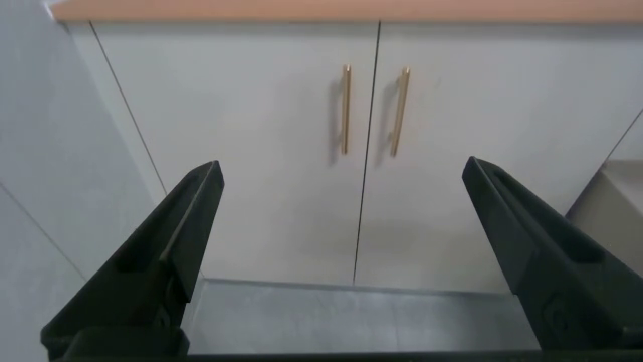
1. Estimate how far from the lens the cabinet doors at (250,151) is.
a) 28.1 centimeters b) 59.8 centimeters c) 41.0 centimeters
b
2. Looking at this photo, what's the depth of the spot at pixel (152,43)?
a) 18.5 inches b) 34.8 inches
a
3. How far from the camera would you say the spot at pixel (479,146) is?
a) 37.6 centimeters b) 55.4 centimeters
b
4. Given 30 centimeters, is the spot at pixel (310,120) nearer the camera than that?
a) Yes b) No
b
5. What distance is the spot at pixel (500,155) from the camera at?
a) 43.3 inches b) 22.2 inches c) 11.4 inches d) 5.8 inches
b
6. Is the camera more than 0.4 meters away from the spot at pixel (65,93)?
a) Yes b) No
a
